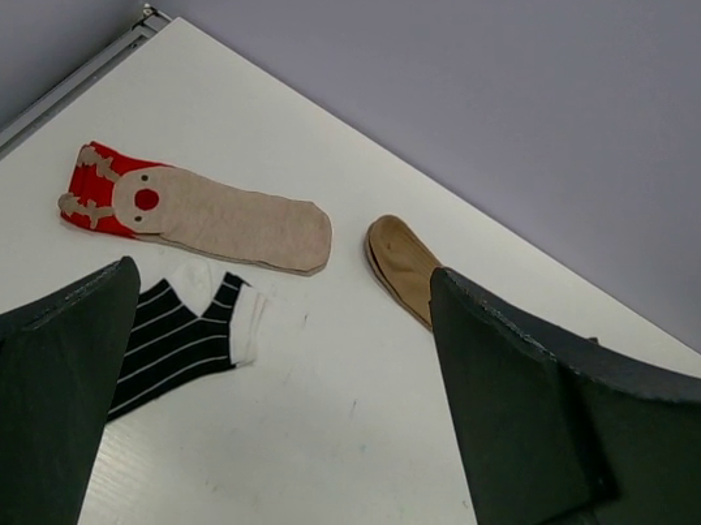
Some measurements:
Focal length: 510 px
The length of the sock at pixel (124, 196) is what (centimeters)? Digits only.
24.2
